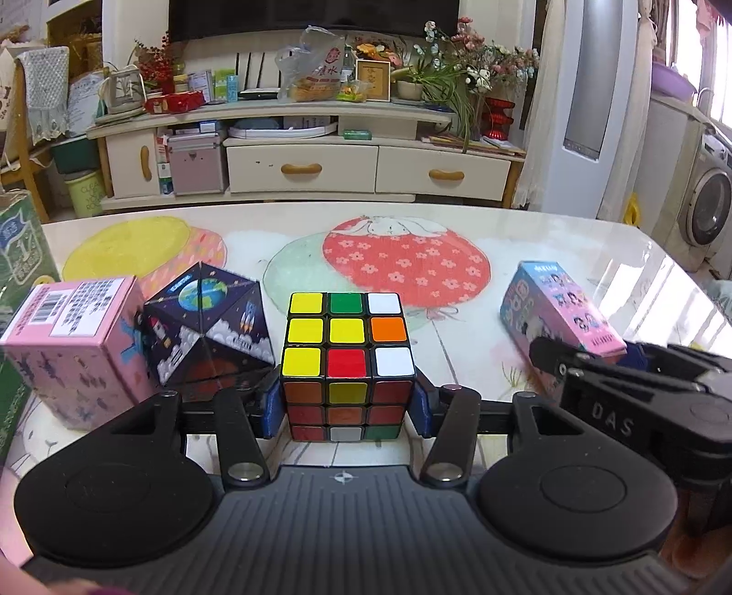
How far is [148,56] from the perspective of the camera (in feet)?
3.249

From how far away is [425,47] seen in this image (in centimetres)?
118.6

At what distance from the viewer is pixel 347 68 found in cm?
114.0

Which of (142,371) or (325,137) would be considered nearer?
(142,371)

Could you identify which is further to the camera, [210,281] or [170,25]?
[170,25]

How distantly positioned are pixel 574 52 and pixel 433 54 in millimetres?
581

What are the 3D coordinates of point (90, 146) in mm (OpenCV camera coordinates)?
(-1020, -598, 995)

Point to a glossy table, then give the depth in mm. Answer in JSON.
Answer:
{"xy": [572, 238], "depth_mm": 414}

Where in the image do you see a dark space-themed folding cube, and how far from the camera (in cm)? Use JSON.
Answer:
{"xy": [211, 334], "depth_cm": 12.7}

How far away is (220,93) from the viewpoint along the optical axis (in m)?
1.125

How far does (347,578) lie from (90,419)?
0.143m

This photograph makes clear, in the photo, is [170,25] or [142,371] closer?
[142,371]

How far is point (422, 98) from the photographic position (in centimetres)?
122.3

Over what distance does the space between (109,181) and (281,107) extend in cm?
73.5

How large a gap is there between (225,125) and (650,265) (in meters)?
1.303

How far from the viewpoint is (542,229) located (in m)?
0.412

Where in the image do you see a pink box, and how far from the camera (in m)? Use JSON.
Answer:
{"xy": [73, 348], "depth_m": 0.096}

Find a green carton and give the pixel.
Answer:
[18, 293]

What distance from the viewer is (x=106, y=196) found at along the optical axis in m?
1.142

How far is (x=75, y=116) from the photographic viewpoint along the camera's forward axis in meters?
0.983

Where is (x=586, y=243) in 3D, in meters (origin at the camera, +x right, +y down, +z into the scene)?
(0.321, -0.078, 0.411)
